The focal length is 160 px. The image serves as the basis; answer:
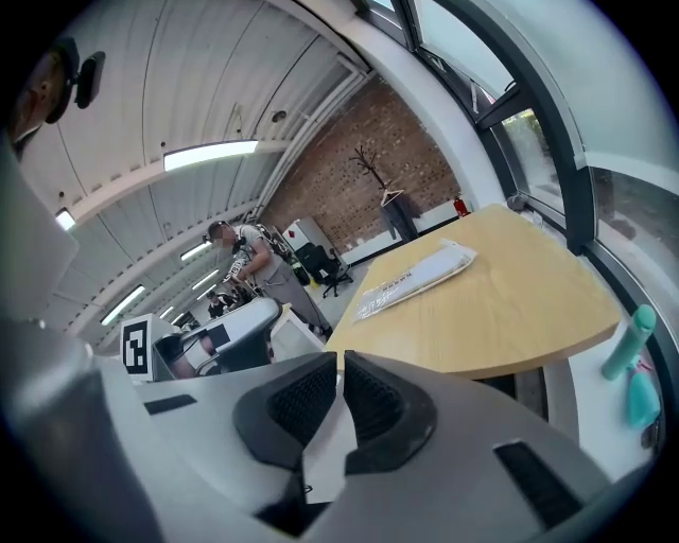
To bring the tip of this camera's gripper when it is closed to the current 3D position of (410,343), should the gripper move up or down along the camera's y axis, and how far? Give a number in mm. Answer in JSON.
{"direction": "down", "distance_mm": 79}

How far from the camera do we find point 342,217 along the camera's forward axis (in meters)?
3.084

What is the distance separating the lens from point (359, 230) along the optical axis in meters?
3.086

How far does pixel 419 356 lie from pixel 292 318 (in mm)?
987

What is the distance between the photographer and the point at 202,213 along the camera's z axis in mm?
2514

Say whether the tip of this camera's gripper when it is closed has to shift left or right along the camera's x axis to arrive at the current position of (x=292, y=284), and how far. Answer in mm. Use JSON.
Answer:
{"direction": "left", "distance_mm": 472}

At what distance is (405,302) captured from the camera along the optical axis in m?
0.383

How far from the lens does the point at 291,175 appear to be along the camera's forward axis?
9.779 ft

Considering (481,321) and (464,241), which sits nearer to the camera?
(481,321)

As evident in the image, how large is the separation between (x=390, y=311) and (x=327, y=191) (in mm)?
3027

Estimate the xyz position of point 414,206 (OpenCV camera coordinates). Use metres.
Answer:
(1.167, -1.097, 2.349)

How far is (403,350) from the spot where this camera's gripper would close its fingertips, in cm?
22.6

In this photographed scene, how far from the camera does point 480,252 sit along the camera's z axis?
0.330 m

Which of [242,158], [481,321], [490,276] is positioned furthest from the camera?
[242,158]

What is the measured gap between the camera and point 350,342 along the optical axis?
0.399 meters

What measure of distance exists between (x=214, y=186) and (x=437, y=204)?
3.731 metres

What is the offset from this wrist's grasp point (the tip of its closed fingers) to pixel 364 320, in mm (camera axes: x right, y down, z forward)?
(71, 79, 334)

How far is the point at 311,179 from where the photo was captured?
2869mm

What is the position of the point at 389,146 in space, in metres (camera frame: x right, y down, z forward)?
(0.716, -1.903, 1.975)

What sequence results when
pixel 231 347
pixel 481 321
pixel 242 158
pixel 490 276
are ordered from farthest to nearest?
pixel 242 158, pixel 490 276, pixel 481 321, pixel 231 347

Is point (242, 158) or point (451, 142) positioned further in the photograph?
point (242, 158)

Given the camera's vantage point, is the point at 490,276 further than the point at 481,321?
Yes

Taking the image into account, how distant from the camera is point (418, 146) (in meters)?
1.802

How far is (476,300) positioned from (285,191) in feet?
12.783

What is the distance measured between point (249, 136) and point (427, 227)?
3125 millimetres

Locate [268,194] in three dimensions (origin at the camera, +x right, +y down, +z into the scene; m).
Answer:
(-1.657, -1.809, 3.245)

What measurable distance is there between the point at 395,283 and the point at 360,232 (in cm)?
278.6
